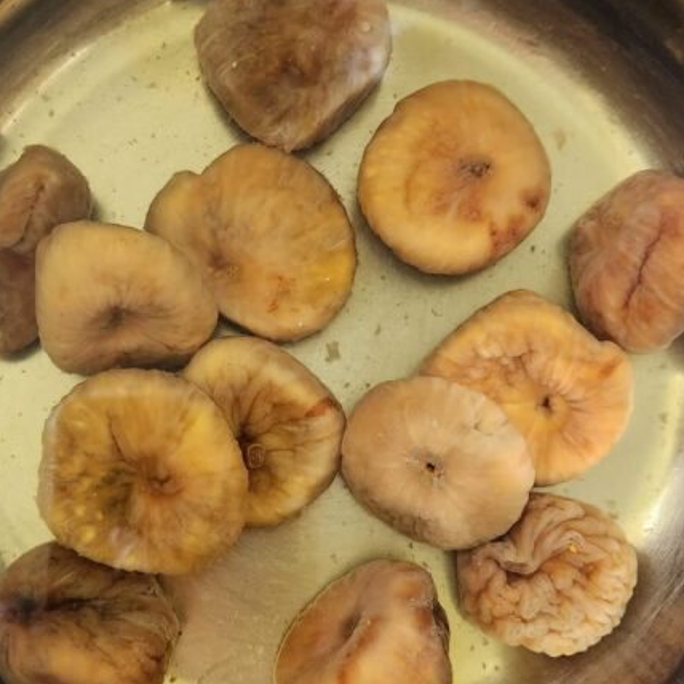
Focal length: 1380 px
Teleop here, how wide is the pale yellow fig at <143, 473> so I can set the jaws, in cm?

It's about 4.2 cm across.

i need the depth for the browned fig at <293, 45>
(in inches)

The depth is 10.9 in.

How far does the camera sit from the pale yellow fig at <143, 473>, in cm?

I'd say 26.6 cm.

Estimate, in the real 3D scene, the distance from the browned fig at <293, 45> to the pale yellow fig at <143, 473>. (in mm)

About 91 mm.

